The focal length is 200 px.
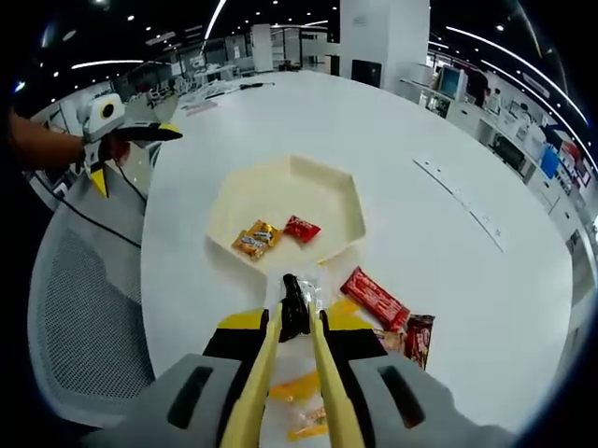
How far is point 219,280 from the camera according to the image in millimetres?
224

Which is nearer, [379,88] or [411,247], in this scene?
[411,247]

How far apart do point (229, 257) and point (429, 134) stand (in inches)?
26.87

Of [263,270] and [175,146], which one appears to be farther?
[175,146]

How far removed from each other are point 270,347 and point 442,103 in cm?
377.7

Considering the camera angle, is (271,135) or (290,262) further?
(271,135)

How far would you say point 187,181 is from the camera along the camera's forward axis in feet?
1.170

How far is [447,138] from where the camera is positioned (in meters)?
0.503

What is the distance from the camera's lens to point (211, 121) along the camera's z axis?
57.9 cm

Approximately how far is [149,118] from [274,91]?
3.674 ft

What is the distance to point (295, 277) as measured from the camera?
6.14 inches

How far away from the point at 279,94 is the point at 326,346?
94.1 centimetres

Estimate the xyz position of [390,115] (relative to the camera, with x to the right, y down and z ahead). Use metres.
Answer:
(0.344, -0.404, 0.587)

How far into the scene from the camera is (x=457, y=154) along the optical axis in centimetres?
43.0

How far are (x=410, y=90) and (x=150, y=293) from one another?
3.449 metres

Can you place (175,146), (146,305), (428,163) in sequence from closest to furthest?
(146,305) < (428,163) < (175,146)

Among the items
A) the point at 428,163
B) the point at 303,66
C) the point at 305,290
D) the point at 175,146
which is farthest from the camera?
the point at 303,66

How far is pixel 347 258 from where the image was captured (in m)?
0.239

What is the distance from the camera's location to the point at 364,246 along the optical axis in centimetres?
24.8

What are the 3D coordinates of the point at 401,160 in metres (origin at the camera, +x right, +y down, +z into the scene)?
(0.236, -0.146, 0.385)

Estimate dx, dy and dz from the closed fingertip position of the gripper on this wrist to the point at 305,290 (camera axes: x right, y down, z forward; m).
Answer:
(-0.005, -0.004, 0.020)

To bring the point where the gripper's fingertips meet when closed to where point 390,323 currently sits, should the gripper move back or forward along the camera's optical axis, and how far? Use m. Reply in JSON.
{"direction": "forward", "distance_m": 0.045}

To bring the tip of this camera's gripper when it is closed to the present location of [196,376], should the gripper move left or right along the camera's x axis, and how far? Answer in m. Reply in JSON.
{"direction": "left", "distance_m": 0.046}

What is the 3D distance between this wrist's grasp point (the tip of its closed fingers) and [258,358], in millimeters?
73

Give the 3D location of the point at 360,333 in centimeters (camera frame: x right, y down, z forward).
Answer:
(2.9, 5.0, 7.7)

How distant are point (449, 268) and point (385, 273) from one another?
0.110m

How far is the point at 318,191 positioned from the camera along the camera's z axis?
30.7 centimetres
